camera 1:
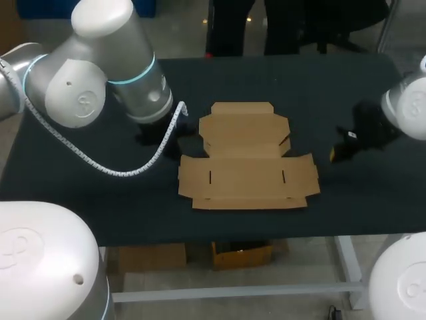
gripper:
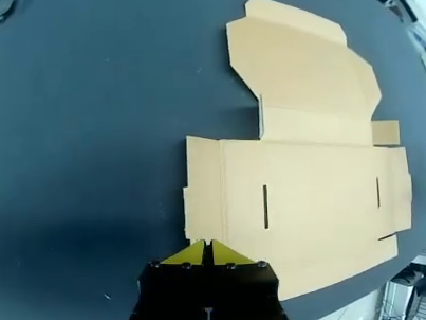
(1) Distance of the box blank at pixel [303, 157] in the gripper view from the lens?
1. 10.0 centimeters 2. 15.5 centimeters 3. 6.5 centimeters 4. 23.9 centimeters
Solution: 4
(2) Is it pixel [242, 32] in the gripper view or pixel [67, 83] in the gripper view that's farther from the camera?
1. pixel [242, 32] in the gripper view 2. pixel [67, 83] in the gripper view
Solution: 1
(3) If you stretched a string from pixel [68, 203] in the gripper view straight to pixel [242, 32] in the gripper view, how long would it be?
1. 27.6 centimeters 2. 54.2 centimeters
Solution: 1
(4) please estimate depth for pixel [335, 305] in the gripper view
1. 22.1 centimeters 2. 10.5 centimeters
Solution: 1
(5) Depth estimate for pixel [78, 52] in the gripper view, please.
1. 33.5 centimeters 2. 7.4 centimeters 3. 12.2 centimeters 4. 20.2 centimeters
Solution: 4
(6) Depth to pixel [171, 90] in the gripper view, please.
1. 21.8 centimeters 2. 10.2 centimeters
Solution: 1
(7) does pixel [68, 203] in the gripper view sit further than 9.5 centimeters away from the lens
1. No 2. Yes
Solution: 2
